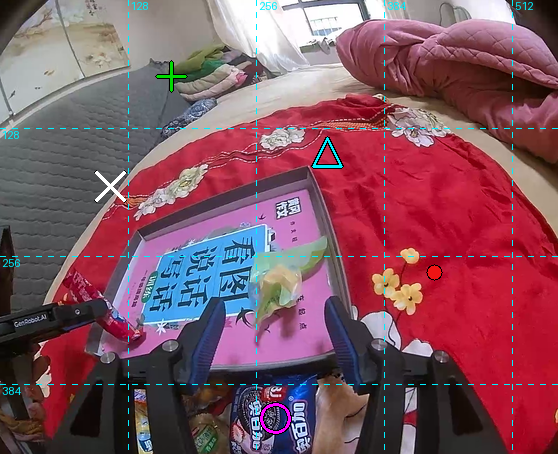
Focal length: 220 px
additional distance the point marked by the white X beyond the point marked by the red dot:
582 millimeters
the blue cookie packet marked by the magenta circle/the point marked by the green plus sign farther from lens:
The point marked by the green plus sign
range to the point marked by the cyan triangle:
332 millimeters
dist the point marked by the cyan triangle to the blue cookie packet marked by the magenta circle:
337 millimeters
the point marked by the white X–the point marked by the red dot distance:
1037 millimeters
